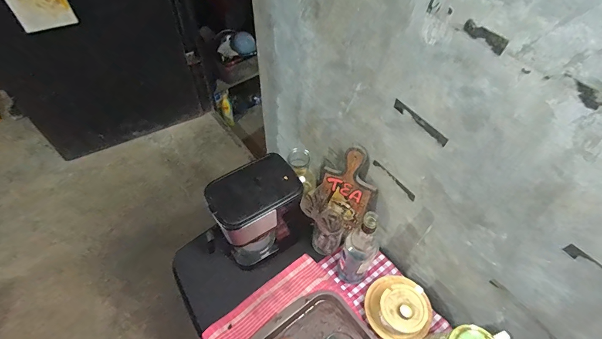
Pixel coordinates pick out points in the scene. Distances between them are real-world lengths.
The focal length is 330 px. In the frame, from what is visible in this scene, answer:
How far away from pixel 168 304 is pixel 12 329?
611 millimetres

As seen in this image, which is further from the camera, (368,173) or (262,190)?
(368,173)

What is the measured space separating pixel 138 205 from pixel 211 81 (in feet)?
3.802

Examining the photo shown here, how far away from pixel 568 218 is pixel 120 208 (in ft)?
6.255

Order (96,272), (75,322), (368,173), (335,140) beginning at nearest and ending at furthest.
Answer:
(368,173)
(335,140)
(75,322)
(96,272)

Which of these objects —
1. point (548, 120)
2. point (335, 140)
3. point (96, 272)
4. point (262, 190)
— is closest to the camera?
point (548, 120)

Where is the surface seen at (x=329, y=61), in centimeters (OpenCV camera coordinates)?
(6.3, -24.0, 73.8)

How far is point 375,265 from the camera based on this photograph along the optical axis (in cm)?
89.4

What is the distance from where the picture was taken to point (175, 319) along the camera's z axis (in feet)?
4.705

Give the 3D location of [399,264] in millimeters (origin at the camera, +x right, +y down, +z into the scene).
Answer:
(267, 257, 908)

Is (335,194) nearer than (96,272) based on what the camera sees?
Yes

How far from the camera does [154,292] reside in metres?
1.499

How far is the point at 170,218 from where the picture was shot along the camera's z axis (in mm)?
1804

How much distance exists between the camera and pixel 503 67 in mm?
431

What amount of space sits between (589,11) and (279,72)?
70.9 centimetres

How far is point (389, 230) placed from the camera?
2.862ft

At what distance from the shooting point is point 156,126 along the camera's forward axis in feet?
6.985

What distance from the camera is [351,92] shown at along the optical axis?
0.719m

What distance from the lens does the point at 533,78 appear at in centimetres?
40.8

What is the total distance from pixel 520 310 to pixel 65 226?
1915 mm

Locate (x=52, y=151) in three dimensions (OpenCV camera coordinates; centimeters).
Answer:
(-140.3, -10.0, 188.2)

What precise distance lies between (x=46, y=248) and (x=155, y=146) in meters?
0.749

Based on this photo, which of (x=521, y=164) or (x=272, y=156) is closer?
(x=521, y=164)
